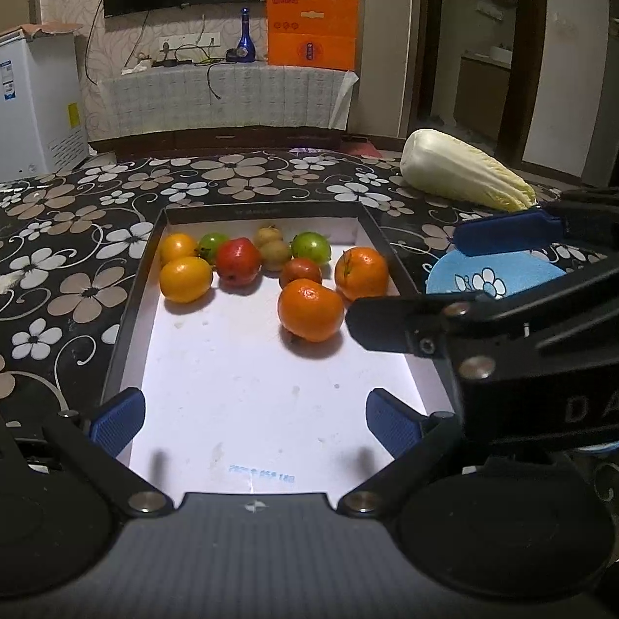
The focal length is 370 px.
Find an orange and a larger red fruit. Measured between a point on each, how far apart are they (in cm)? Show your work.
Orange: pixel (310, 308), depth: about 21.2 cm
Larger red fruit: pixel (239, 261), depth: about 26.2 cm
Gap in the image plane: about 5.5 cm
Depth gap = 26.2 - 21.2 = 5.0 cm
Straight-line distance = sqrt(gap in the image plane^2 + depth gap^2) = sqrt(5.5^2 + 5.0^2) = 7.4 cm
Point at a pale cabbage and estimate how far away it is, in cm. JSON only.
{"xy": [438, 164], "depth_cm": 38.6}
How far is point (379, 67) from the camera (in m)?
1.709
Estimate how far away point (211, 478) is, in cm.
16.8
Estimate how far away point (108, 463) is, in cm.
7.2
